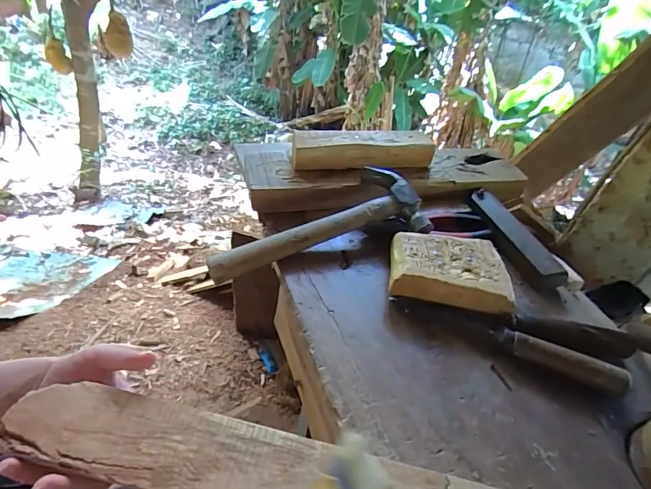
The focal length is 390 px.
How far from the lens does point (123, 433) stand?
29.6cm

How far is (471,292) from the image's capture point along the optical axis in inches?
16.40

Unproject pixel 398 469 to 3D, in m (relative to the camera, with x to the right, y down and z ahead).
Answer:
(0.058, 0.177, 0.302)

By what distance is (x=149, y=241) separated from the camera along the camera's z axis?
259.1 cm

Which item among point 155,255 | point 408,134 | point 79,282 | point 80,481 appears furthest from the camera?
point 155,255

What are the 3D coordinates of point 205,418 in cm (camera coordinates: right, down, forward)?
(-9.7, 14.0, 31.2)

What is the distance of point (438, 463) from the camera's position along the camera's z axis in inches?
12.53

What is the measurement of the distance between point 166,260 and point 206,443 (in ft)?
7.17

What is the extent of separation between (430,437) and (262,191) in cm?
34.3

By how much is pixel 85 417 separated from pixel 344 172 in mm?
416

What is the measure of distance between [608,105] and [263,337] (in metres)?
1.09

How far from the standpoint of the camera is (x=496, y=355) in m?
0.40

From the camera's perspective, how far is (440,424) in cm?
34.2

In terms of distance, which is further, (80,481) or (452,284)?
(452,284)

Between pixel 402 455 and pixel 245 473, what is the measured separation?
0.418 ft

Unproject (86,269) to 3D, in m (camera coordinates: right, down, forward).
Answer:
(-1.076, 0.111, 1.737)

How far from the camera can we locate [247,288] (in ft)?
3.93

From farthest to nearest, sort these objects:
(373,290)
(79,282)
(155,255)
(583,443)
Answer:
1. (155,255)
2. (79,282)
3. (373,290)
4. (583,443)

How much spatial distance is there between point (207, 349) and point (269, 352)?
205mm

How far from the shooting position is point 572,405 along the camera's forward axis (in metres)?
0.37

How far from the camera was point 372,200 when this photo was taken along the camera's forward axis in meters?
0.51

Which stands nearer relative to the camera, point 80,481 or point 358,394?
point 80,481

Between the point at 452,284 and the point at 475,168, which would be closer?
the point at 452,284
